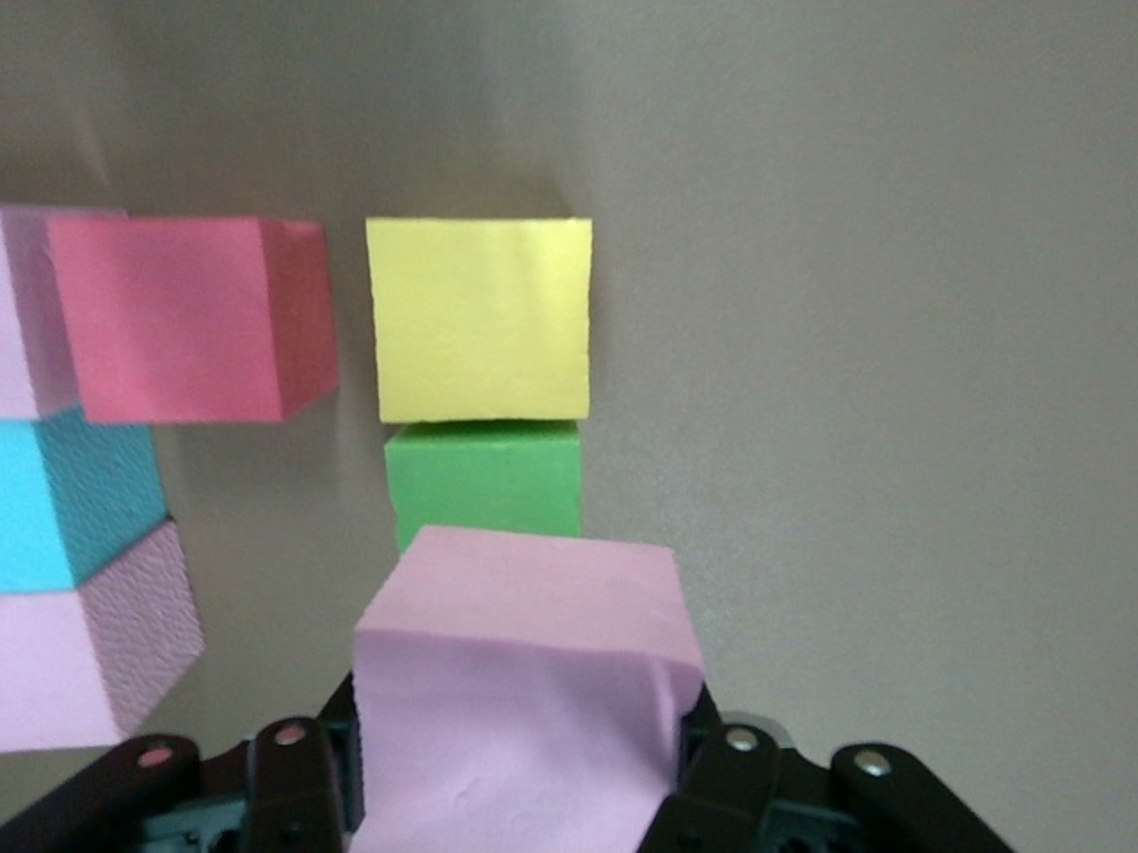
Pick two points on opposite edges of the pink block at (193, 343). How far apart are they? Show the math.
Physical span ≈ 5.8 cm
Edges: (193, 219), (193, 422)
Apparent span = 422 - 219 = 203 px
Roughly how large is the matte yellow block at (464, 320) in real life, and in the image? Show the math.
Physical span ≈ 6.1 cm
Edges: (376, 320), (587, 320)
Apparent span = 587 - 376 = 211 px
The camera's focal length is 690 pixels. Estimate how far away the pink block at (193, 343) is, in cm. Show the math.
Depth = focal length × physical span / apparent span = 690 × 5.8 / 203 = 19.7 cm
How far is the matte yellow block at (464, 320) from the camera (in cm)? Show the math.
Depth = focal length × physical span / apparent span = 690 × 6.1 / 211 = 19.9 cm
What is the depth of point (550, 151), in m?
0.244
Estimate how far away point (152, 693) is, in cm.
25.5
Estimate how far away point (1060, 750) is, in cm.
32.2
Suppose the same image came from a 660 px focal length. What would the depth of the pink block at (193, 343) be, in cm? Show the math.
Depth = focal length × physical span / apparent span = 660 × 5.8 / 203 = 18.9 cm
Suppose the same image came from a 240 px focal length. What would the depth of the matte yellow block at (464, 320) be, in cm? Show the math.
Depth = focal length × physical span / apparent span = 240 × 6.1 / 211 = 6.9 cm
